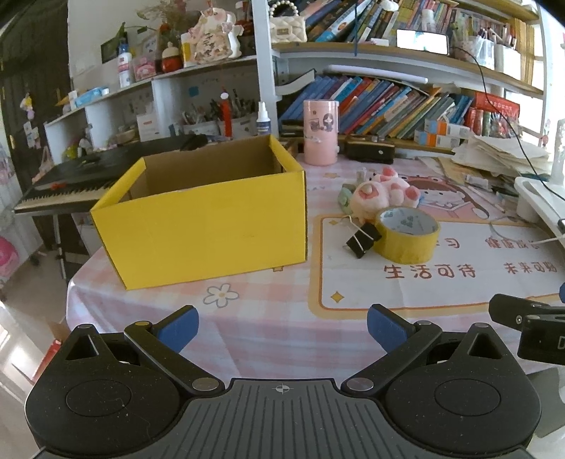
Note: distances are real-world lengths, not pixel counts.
point x=100, y=280 → point x=232, y=261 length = 210mm
point x=333, y=75 → point x=302, y=193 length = 634mm
point x=408, y=105 → point x=426, y=368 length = 837mm
camera-to-point x=297, y=306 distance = 268mm
